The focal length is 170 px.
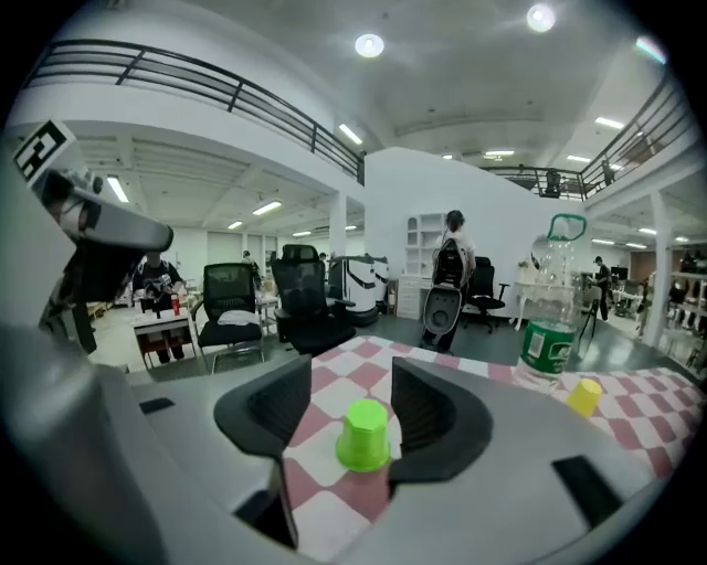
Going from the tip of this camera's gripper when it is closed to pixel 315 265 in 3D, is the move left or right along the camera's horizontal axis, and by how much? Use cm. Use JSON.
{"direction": "left", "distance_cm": 32.3}

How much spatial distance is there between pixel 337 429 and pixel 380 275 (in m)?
2.95

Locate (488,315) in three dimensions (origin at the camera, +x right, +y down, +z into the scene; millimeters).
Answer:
(2463, 663, 2423)

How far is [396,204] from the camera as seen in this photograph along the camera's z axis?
10.614ft

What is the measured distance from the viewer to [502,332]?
76.56 inches

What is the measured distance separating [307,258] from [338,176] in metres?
2.27

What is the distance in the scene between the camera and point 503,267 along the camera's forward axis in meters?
2.24

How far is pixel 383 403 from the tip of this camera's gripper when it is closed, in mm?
239

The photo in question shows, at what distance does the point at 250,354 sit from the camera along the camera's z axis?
1.68 m

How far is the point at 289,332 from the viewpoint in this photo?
1.21 m

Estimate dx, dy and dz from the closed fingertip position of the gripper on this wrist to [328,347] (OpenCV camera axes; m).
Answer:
(-0.143, 0.444, 1.031)

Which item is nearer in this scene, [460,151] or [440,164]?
[440,164]

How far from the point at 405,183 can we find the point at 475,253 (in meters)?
1.91

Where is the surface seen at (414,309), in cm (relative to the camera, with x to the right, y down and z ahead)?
(111.5, 54.6, 272.4)

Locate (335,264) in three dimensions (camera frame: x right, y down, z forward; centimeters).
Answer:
(-22.3, -20.9, 258.5)

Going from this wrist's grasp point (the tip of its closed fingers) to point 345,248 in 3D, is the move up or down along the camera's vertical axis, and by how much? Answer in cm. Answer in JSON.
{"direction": "up", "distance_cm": 61.8}

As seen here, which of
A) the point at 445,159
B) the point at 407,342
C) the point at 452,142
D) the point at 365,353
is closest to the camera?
the point at 365,353

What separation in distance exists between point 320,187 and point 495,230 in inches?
125.81

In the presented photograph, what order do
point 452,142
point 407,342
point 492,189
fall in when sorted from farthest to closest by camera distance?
1. point 452,142
2. point 492,189
3. point 407,342

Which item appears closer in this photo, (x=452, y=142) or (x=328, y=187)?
(x=328, y=187)

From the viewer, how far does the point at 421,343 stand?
6.156 ft

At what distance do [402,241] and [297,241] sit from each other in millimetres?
3816

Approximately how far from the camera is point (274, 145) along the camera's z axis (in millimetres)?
1840

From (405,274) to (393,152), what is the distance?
2697 millimetres

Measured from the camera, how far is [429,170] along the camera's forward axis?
2.76 m

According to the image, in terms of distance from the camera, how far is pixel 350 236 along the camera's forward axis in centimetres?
619.0

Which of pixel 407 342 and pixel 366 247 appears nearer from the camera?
pixel 407 342
